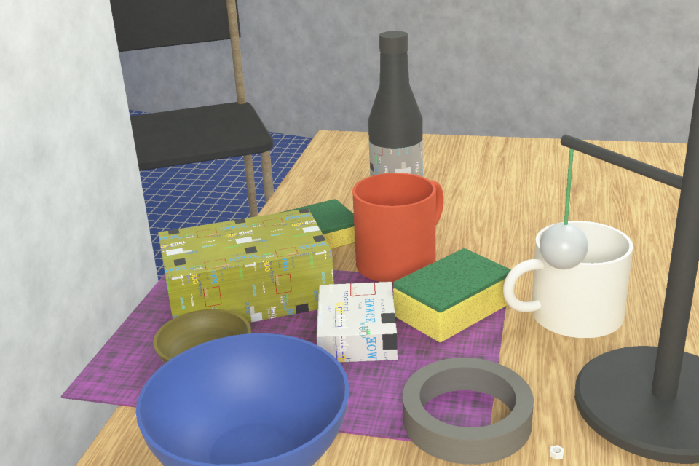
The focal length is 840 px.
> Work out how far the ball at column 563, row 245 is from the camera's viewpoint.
Close to 69.0 cm.
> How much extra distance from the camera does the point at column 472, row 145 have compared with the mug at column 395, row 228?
I'd say 36.7 cm.
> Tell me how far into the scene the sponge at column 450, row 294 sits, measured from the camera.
It's roughly 77.6 cm from the lens.
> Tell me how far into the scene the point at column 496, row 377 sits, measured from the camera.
It's about 69.2 cm away.
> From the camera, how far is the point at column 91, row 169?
The point at column 91, row 169 sits about 127.3 cm away.
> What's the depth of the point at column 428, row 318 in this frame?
About 77.5 cm from the camera.
